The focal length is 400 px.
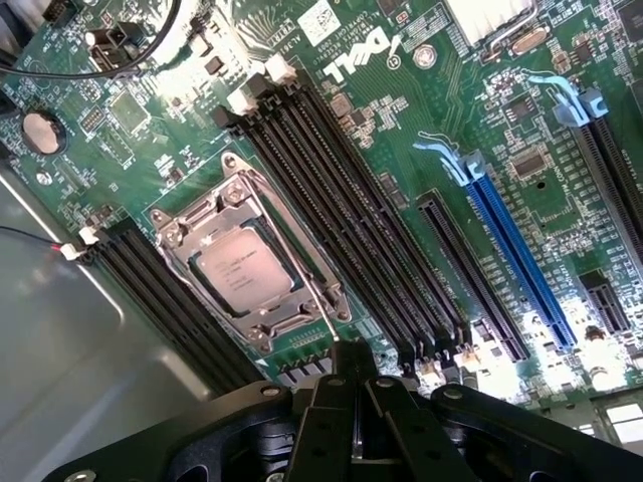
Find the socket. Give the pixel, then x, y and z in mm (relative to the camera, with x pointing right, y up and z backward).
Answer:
[251,262], at (-34, -8, -196)

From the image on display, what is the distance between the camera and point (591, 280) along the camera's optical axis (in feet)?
0.527

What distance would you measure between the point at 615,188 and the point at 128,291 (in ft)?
0.797

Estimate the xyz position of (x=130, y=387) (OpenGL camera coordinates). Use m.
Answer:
(-0.110, -0.082, -0.227)

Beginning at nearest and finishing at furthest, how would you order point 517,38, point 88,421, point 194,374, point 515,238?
point 517,38
point 515,238
point 88,421
point 194,374

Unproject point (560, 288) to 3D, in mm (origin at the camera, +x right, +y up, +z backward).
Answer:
(104, -19, -171)

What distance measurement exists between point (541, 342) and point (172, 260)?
19.1 cm

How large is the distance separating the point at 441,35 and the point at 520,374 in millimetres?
160

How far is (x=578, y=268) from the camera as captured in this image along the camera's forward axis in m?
0.165

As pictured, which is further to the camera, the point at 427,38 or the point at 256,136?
the point at 256,136

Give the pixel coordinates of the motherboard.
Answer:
(422, 152)

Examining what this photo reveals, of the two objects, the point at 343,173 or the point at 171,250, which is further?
the point at 171,250

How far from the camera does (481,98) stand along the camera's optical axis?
14.6cm

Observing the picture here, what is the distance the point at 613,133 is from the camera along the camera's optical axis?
0.140 m

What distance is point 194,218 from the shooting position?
0.195 meters

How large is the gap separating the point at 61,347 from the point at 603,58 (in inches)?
10.57

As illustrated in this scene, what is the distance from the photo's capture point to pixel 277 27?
153 millimetres

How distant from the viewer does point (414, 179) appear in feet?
0.544

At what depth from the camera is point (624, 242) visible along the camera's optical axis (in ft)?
0.514
